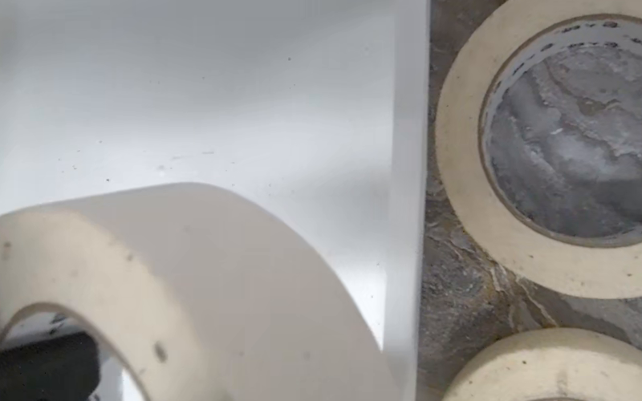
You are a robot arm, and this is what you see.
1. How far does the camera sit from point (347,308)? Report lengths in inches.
3.8in, roughly.
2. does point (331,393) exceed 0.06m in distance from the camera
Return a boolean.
true
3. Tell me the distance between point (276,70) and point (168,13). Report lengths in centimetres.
It comes to 8.2cm.
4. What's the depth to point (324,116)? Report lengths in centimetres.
Somewhere near 27.6cm.
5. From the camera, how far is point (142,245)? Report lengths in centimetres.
Depth: 8.4cm.
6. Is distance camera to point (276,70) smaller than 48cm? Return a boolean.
true
